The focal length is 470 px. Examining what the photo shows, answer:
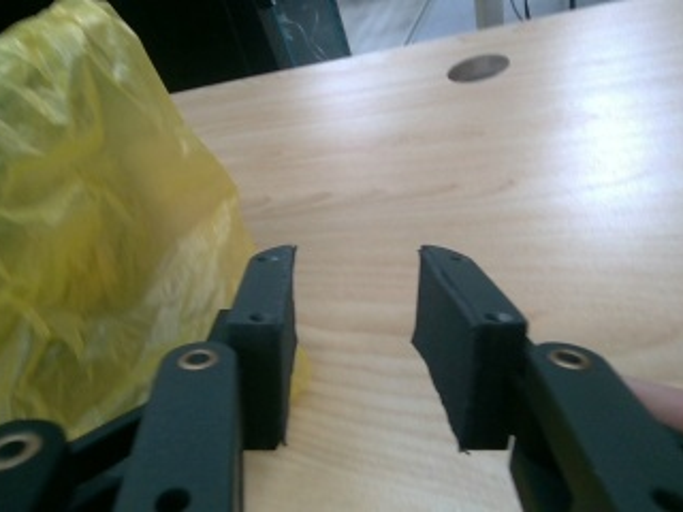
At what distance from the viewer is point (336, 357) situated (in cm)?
22.1

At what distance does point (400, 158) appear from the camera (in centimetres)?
32.7

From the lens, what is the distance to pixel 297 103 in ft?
1.492

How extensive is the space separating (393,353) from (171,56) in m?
1.558

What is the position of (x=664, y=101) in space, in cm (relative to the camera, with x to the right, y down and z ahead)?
(19.3, -9.3, 28.5)

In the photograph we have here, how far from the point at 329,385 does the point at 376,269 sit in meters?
0.072

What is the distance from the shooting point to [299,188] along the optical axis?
0.339m

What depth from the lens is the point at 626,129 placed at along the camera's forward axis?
27.7cm

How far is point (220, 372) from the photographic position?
0.220ft

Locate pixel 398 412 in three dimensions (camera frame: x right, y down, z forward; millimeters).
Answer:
(23, 64, 191)

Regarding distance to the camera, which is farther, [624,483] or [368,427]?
[368,427]

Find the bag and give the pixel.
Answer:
[37, 233]

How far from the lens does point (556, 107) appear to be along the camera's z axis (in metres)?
0.314

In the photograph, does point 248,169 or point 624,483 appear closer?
point 624,483

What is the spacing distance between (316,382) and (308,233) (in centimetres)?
11.1

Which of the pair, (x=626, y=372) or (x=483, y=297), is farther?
(x=626, y=372)

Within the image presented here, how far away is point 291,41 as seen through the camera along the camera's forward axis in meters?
1.607

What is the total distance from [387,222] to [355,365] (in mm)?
100
